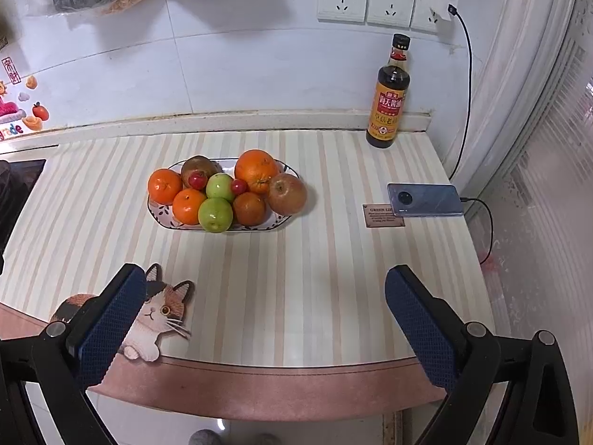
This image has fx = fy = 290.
If you slide a card upward over the picture from the bottom, which of the sauce bottle @ (390,94) or the brownish apple disappears sooner?
Answer: the brownish apple
Which should a helper touch first if told to work through the objects from right to left in this photo, the sauce bottle @ (390,94) or the orange @ (258,171)?
Answer: the sauce bottle
Sweeping the orange @ (258,171) farther from the phone: fingers go on which side of the orange @ (258,171), left or right, in the camera view?
Answer: right
Measuring in pixels up from the bottom edge of the photo, is the orange @ (258,171) at a lesser height than the sauce bottle @ (390,94)?
Answer: yes
On which side should I place a label so it stays clear of the phone, left or right?
Answer: left
If you're looking at the sauce bottle @ (390,94) in the image and want to look at the brownish apple next, which way do you shift your gaze, right or left?
Answer: left
